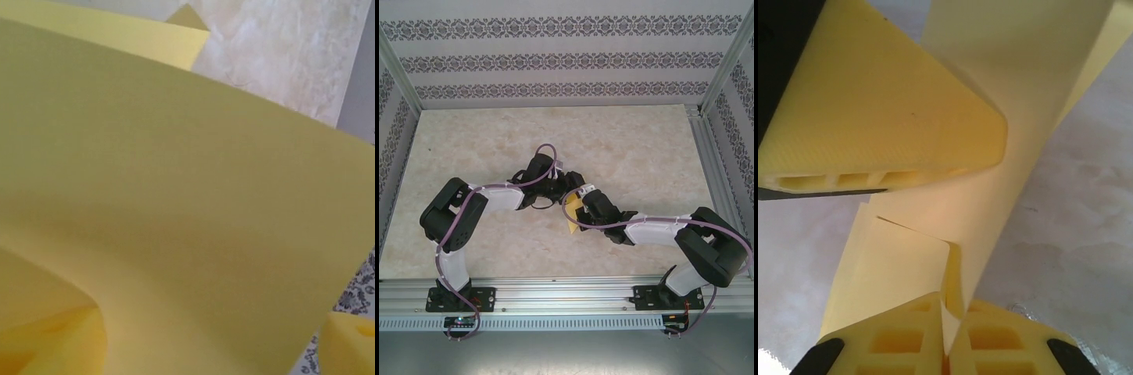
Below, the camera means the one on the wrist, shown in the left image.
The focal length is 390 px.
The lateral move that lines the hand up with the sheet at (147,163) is 0.5 inches to the left.
